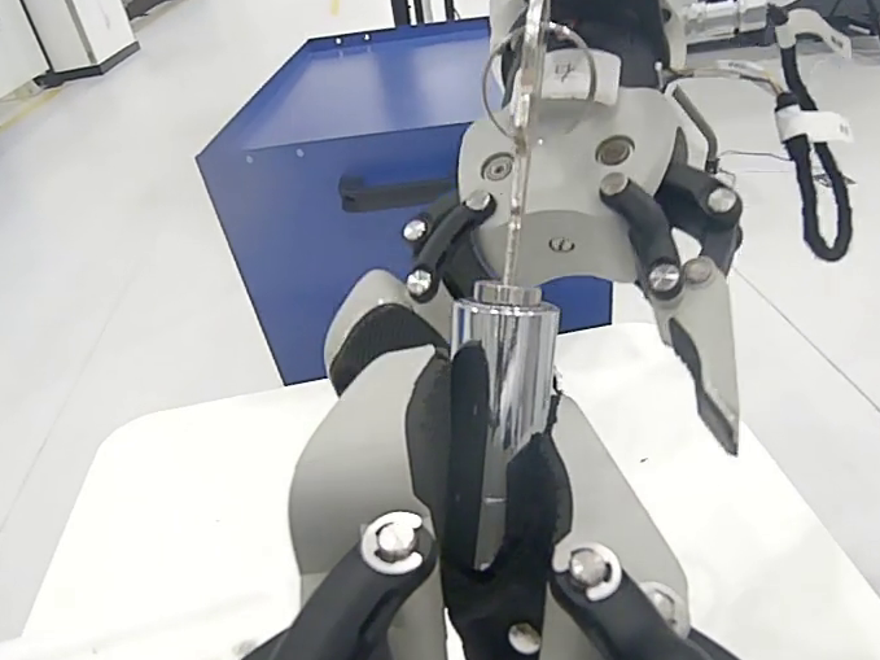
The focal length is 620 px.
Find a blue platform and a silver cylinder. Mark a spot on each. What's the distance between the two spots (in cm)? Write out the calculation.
Blue platform: pixel (355, 131), depth ≈ 61.6 cm
Silver cylinder: pixel (506, 322), depth ≈ 12.0 cm
Offset in the image plane ≈ 29.9 cm
Depth offset = 61.6 − 12.0 = 49.6 cm
Straight-line distance = √(offset in the image plane² + depth offset²) = √(29.9² + 49.6²) = 57.9 cm
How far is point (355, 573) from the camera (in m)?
0.084
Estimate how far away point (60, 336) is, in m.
1.962
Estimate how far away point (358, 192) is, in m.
0.596
